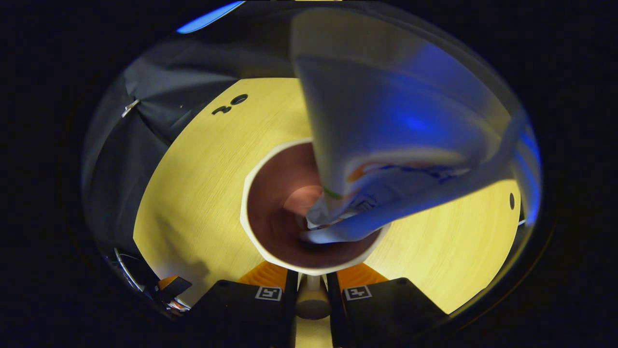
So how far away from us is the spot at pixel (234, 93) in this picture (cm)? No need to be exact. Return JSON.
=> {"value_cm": 38}
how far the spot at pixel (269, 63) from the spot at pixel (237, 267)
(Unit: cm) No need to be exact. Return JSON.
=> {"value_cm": 52}
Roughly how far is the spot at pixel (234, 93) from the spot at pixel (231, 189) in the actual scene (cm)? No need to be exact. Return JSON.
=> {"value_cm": 37}
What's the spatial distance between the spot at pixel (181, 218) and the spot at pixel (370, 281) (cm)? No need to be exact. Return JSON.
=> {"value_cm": 35}
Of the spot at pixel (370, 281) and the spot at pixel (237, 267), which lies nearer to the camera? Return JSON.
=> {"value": "spot at pixel (370, 281)"}
